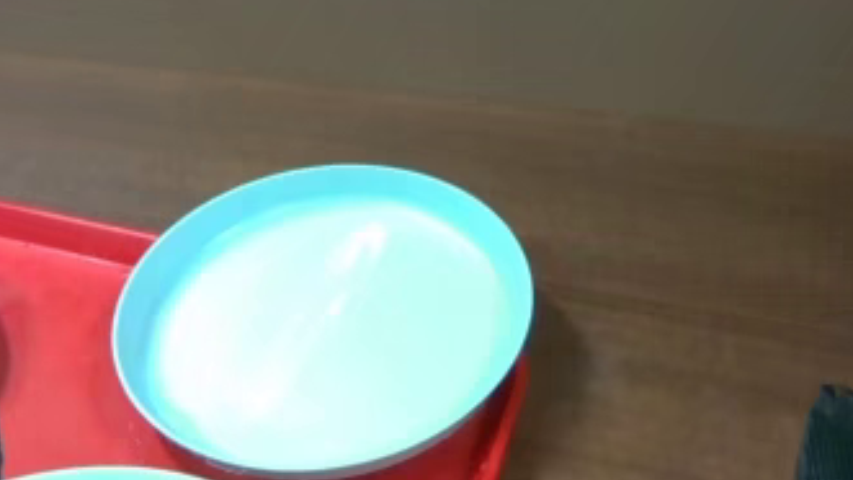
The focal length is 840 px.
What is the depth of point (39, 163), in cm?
55.4
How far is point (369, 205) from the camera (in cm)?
43.7
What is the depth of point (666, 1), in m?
0.573
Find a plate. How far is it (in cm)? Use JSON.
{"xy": [323, 313], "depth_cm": 39.2}
